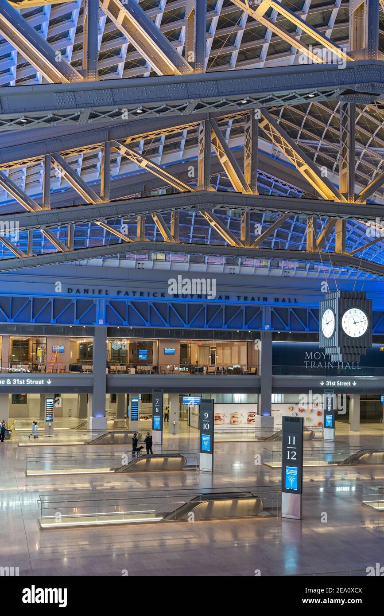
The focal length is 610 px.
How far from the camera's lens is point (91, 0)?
1035 centimetres

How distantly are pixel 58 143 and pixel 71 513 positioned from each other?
12.2 m

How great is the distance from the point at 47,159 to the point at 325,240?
12.2 m

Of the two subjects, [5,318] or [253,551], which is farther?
[5,318]

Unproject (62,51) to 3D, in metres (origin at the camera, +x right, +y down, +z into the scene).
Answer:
(-4.15, -8.20, 19.33)

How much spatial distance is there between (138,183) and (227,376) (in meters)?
20.9

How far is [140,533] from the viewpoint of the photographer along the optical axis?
18812mm

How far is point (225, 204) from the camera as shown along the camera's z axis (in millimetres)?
19797

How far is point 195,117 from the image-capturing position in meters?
21.6

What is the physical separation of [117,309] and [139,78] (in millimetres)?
36497

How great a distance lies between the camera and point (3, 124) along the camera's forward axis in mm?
10445

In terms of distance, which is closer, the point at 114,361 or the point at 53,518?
the point at 53,518

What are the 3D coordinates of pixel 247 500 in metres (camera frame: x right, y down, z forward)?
(1.96, 6.79, 21.41)

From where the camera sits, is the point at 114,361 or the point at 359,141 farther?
the point at 114,361

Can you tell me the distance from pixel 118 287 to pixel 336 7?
28464 millimetres

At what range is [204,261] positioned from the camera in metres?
48.6

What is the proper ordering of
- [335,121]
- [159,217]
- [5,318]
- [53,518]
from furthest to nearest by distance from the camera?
[5,318], [335,121], [159,217], [53,518]

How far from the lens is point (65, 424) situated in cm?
5150

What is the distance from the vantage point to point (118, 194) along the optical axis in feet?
103

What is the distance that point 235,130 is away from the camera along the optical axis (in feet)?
106

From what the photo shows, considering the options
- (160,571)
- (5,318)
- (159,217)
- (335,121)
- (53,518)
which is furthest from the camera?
(5,318)

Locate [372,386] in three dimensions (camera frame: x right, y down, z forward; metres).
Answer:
(15.33, 6.67, 51.34)

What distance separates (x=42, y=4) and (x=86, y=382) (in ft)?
122
